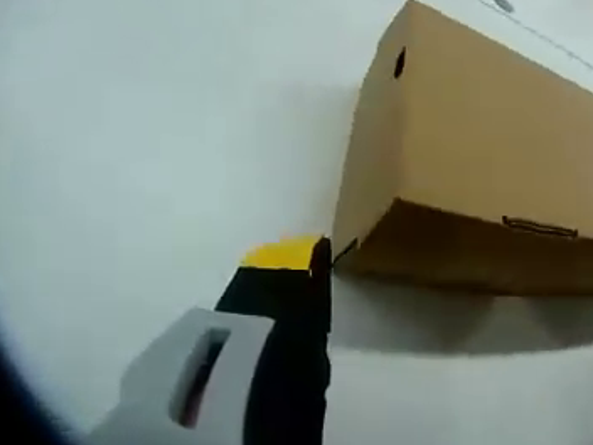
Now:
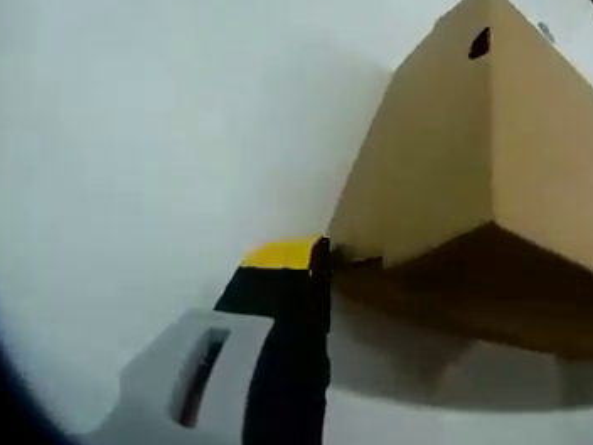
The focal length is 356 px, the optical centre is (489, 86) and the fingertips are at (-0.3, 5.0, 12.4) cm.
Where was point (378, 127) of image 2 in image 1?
[354, 135]
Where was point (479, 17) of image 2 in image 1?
[403, 37]
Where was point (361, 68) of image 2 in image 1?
[331, 89]
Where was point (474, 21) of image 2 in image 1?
[399, 41]
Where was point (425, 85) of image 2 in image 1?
[373, 100]
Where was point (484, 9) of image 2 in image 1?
[407, 28]
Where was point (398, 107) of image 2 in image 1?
[362, 117]
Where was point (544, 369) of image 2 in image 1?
[557, 311]
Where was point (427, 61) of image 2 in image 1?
[374, 79]
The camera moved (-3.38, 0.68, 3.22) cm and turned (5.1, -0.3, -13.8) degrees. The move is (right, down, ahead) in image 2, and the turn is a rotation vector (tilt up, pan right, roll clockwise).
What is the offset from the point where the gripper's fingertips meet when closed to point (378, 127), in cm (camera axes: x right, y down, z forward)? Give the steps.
Same point in image 1: (354, 135)
Lens distortion: too large to triangulate
Depth by eye ≈ 18.0 cm
Right of the camera ≈ -5.8 cm
Down from the camera ≈ 2.1 cm
From the fingertips = (right, down, depth) - fingertips = (-5.8, 2.1, 18.0) - (-0.3, 5.0, 12.4) = (-5.5, -2.9, 5.6) cm
Between the fingers? no
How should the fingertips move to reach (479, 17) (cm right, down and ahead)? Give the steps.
Same point in image 1: (403, 37)
Lens distortion: small
With the camera's turn undone = (403, 37) rotated by (-5.1, 0.3, 13.8) degrees = (416, 50)
Parallax in x = 416 - 479 = -63 px
Pixels from centre = 416 - 489 = -73 px
Depth = (focal length · move right - pixels from centre · move ahead) / parallax = (356 · (-3.38) - (-73) · 3.22) / (-63) = (-1203.28 - (-235.06)) / (-63) = -968.22 / (-63) = 15.4 cm
Right of the camera = (x - centre x) · depth / focal length = (479 - 489) · 15.4 / 356 = -0.4 cm
Down from the camera = (y - centre y) · depth / focal length = (17 - 86) · 15.4 / 356 = -3.0 cm
From the fingertips = (right, down, depth) - fingertips = (-0.4, -3.0, 15.4) - (-0.3, 5.0, 12.4) = (-0.1, -8.0, 3.0) cm
Between the fingers? no
